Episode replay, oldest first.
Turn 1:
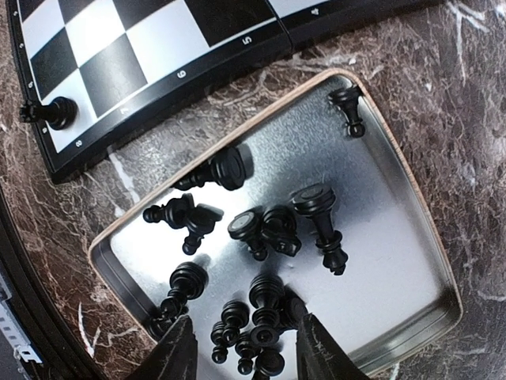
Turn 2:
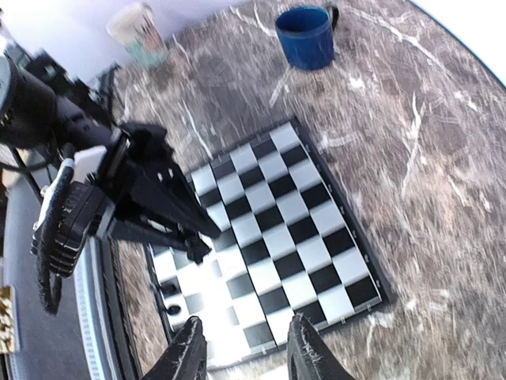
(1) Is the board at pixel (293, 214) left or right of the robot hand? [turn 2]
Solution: right
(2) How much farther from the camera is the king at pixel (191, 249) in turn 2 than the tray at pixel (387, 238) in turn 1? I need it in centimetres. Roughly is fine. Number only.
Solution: 7
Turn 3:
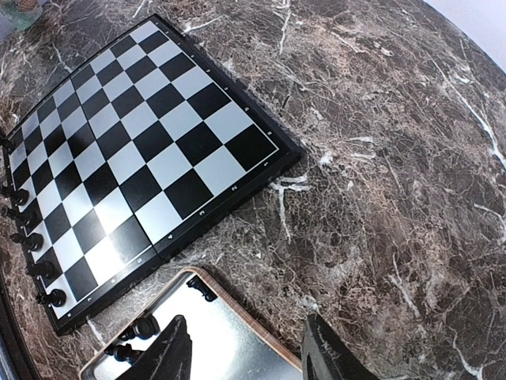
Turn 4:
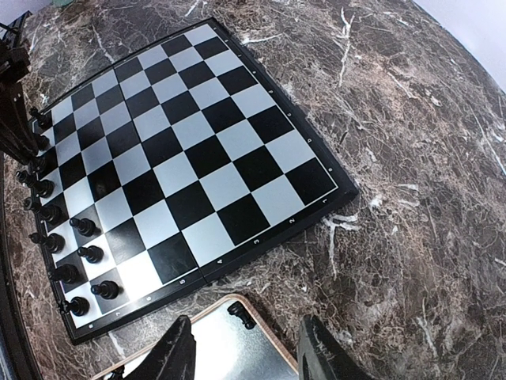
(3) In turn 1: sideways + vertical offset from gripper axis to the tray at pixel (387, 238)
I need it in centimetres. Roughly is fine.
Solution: right: 8, then up: 1
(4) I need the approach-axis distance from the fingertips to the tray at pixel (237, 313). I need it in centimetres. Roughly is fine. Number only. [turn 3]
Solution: 7
